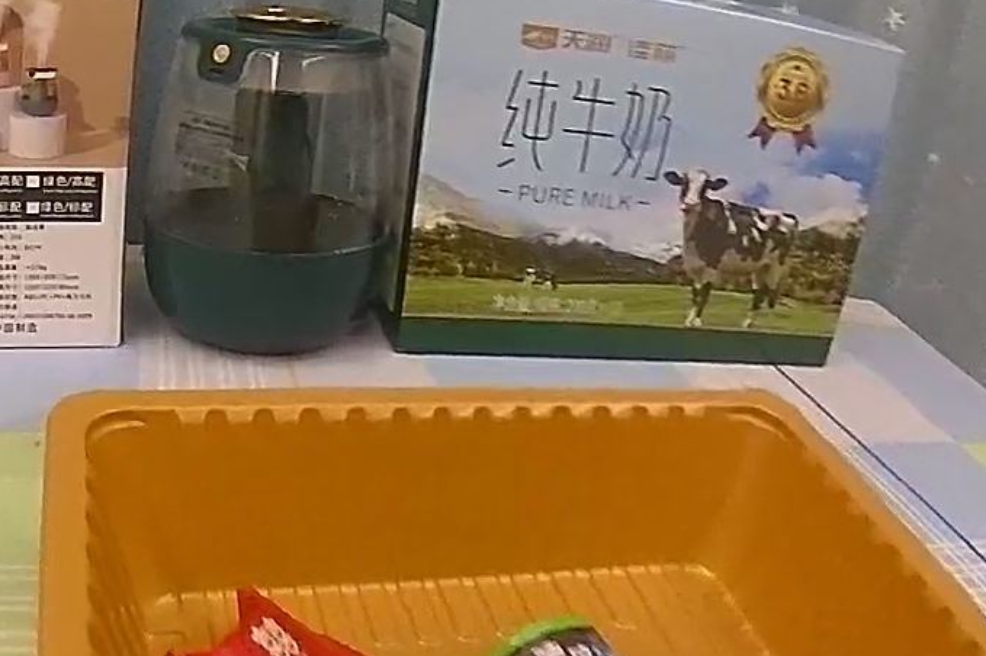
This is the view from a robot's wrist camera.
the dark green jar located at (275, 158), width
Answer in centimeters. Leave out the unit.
12.6
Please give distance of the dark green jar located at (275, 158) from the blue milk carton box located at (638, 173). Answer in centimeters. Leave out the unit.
19.1
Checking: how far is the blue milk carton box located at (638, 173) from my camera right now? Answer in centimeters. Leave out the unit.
54.6
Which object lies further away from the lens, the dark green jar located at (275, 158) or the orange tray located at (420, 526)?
dark green jar
